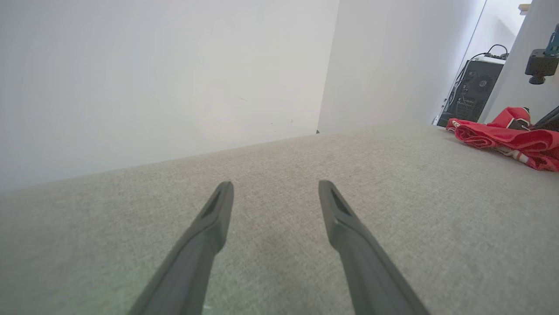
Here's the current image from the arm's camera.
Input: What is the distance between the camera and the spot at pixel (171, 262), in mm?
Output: 63 mm
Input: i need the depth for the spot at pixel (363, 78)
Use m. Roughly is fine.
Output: 0.75 m
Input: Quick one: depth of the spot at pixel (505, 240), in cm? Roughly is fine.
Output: 14 cm
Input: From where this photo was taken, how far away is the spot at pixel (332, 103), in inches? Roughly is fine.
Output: 28 in
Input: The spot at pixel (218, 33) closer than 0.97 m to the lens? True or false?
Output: true
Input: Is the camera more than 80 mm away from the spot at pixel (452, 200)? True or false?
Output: true
